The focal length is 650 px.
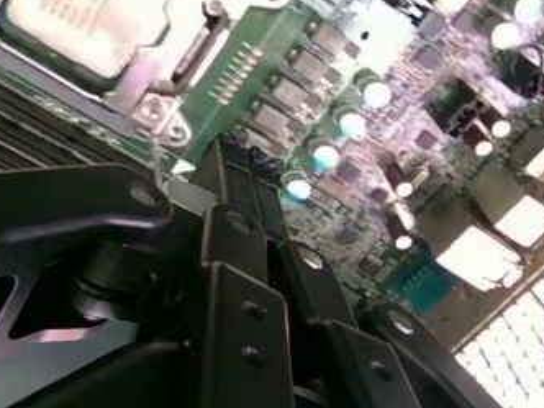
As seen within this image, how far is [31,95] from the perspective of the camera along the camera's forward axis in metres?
0.208

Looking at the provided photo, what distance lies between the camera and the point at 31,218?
0.089 metres

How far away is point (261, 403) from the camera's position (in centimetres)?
7.5

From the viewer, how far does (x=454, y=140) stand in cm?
23.1

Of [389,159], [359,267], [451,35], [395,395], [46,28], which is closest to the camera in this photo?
[395,395]

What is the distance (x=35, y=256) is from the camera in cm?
9.1

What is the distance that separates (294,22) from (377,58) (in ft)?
0.098

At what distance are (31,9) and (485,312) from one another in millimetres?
176

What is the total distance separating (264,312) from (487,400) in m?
0.042

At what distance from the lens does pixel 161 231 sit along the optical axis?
0.109 m

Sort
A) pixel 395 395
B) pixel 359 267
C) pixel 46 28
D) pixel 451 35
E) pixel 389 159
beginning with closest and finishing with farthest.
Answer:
pixel 395 395 < pixel 46 28 < pixel 451 35 < pixel 389 159 < pixel 359 267

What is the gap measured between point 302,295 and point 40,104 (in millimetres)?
137

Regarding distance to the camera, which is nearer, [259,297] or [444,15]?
[259,297]

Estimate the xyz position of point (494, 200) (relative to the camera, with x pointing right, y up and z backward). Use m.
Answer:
(0.072, 0.001, -0.224)

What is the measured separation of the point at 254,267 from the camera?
10.7 centimetres

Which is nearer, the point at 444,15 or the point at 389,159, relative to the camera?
the point at 444,15

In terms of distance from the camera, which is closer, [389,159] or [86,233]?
[86,233]

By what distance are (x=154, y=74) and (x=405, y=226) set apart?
4.16 inches

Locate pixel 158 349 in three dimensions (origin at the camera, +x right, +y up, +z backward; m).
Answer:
(-0.015, -0.019, -0.084)

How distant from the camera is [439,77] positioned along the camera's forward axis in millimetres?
220

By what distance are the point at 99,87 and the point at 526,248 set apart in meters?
0.148

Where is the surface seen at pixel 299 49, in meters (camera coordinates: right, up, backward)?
(0.008, 0.049, -0.210)

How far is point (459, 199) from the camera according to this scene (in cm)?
23.5
